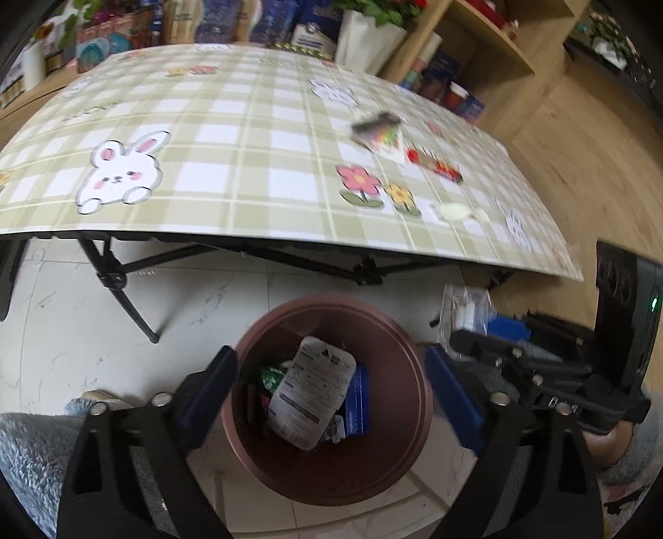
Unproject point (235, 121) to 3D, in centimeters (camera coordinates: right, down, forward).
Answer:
(-8.8, -14.5, 19.7)

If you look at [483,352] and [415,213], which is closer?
[483,352]

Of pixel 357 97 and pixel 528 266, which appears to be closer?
pixel 528 266

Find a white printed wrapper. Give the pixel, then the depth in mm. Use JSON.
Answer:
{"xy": [311, 390], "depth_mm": 361}

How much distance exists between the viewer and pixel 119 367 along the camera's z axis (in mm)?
421

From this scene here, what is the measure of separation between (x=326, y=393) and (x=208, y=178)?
325mm

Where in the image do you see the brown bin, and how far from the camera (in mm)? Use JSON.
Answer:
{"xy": [327, 477], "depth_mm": 251}

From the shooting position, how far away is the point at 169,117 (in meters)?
0.174

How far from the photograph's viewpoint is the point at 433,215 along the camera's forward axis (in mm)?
222

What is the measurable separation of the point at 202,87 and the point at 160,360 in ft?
1.816

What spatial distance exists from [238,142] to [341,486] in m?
0.372

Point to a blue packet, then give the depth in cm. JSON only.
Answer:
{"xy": [356, 398], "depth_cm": 36.9}

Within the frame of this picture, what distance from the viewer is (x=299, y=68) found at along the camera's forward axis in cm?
34.6

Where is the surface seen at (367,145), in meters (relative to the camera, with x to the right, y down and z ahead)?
(0.041, -0.139, 0.246)

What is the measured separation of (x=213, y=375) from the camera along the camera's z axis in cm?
8.5

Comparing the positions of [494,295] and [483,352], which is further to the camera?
[494,295]

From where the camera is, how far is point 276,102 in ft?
0.787

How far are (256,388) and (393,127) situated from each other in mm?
433

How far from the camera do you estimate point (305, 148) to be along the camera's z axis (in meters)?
0.206

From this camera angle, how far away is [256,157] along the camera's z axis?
17.9 cm
